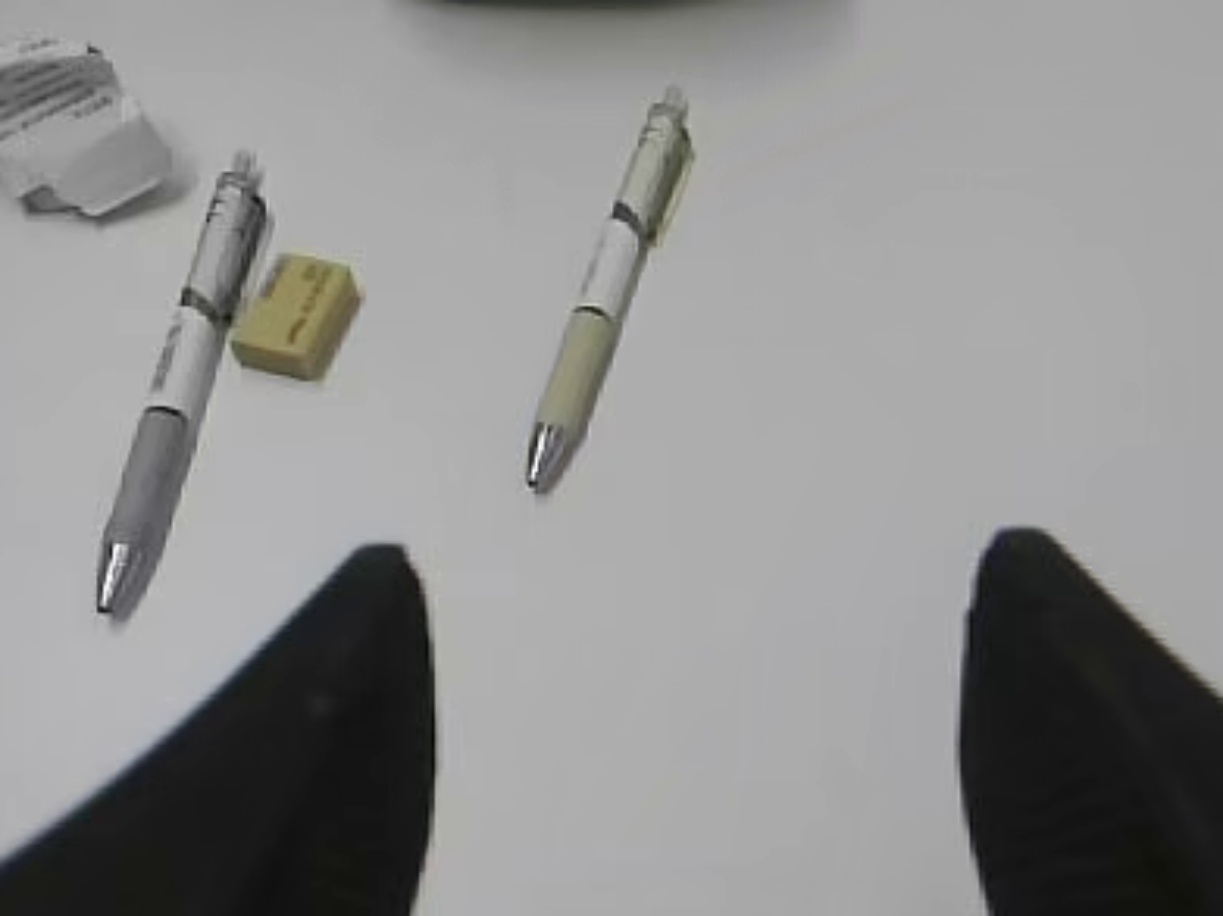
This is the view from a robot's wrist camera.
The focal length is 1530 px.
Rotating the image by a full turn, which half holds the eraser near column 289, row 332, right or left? left
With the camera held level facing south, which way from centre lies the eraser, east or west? east
